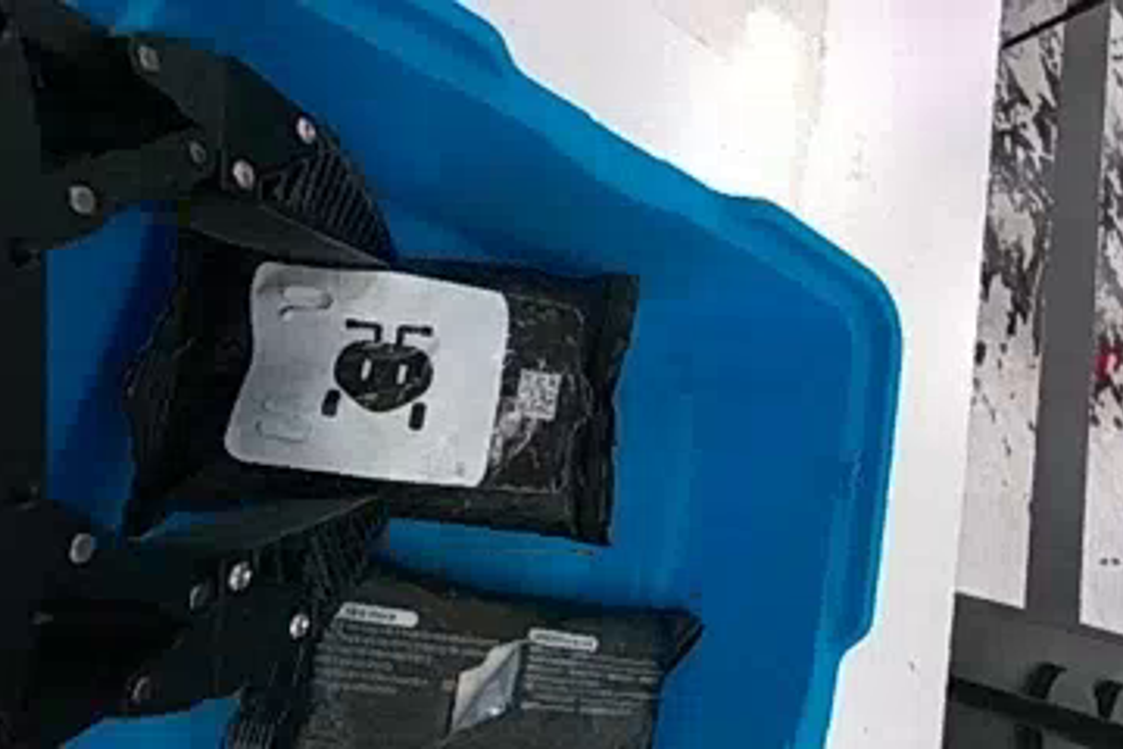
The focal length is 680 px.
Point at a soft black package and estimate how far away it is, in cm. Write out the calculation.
Position in the image: (410, 385)
Endpoints: (130, 379), (611, 427)
Size in the image = √((611 − 130)² + (427 − 379)²) = 483 px
True size ≈ 12.8 cm
Depth = focal length × true size ÷ size in the image = 680 × 12.8 ÷ 483 = 18.0 cm
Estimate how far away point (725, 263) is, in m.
0.22
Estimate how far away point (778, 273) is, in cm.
21.5
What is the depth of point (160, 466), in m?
0.16
